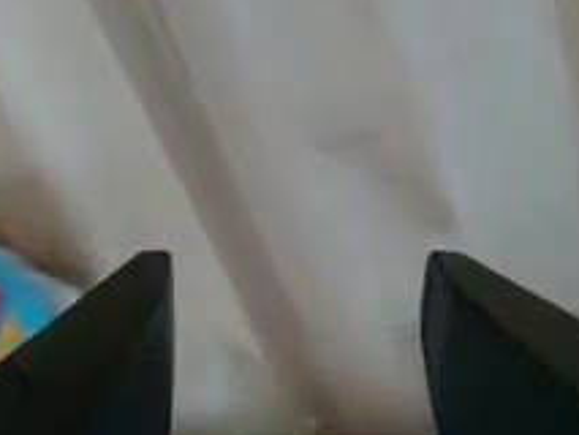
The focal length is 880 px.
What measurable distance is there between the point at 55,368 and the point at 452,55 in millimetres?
208

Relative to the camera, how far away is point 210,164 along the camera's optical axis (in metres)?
0.30

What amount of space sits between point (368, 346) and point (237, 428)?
0.257 ft

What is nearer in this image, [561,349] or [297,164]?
[561,349]

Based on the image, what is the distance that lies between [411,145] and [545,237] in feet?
0.17

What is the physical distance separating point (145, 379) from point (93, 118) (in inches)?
9.01

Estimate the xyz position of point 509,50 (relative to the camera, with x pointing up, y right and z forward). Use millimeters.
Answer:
(48, 63, 255)

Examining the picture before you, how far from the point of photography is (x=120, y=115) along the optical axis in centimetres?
29.6

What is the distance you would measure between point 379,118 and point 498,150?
0.04 meters

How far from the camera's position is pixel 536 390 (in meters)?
0.08

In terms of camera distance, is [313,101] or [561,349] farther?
[313,101]

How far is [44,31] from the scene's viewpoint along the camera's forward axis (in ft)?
0.92

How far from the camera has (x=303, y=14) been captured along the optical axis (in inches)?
10.26

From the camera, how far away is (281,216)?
1.009ft

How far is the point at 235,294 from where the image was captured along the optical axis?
33.4 centimetres

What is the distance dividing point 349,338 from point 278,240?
0.05m

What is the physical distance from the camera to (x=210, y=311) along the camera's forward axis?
0.34 metres

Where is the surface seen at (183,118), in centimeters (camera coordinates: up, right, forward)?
(3.3, -3.6, 29.1)

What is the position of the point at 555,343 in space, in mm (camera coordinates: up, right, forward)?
(-11, 24, 83)

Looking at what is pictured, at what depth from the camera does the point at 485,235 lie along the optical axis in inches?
11.62

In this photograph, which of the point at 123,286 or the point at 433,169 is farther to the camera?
the point at 433,169
